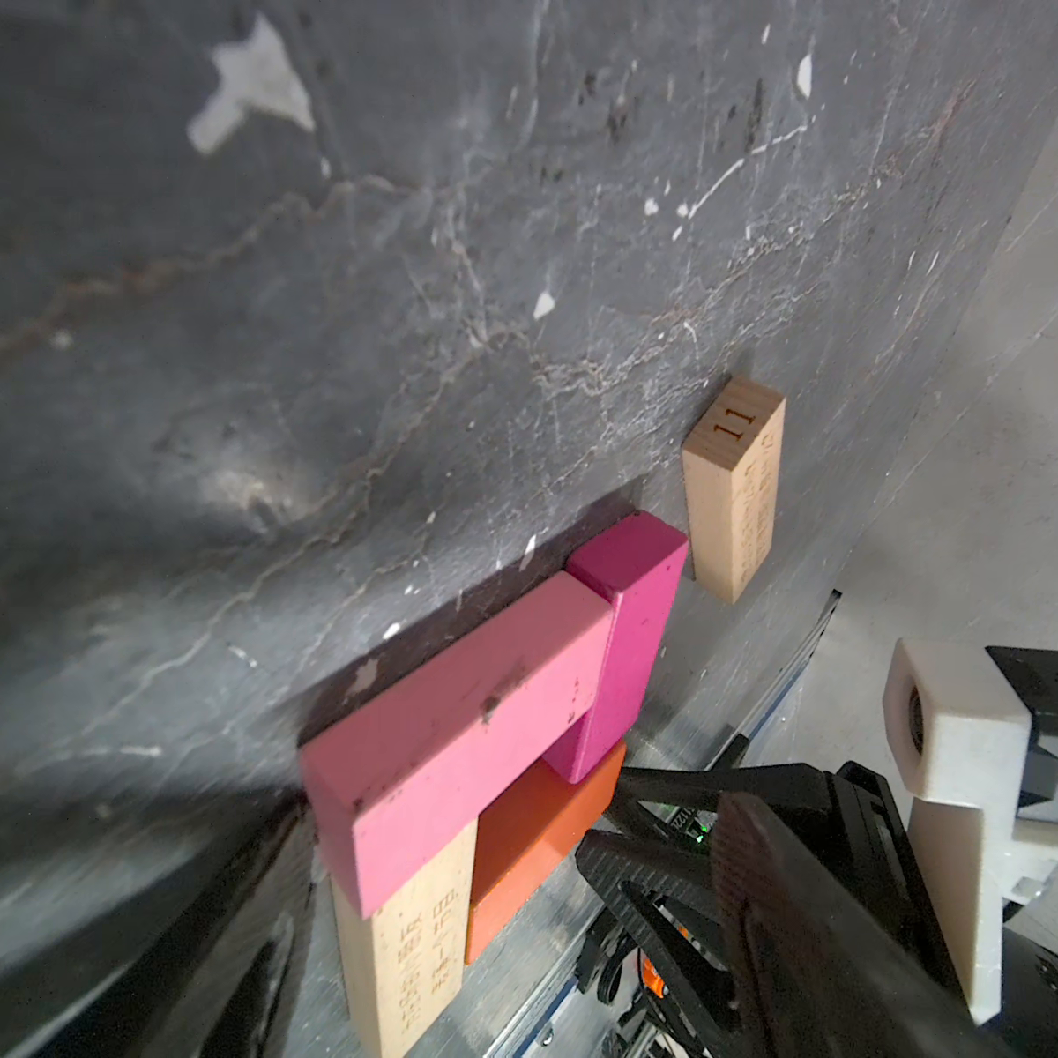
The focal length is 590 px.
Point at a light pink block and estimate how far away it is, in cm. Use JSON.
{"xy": [404, 773], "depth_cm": 8.6}
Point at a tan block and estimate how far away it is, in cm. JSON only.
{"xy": [733, 450], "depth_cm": 14.1}
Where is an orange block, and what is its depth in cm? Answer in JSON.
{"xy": [545, 813], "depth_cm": 14.4}
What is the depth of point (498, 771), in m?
0.108
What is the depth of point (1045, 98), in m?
0.305
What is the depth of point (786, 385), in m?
0.187
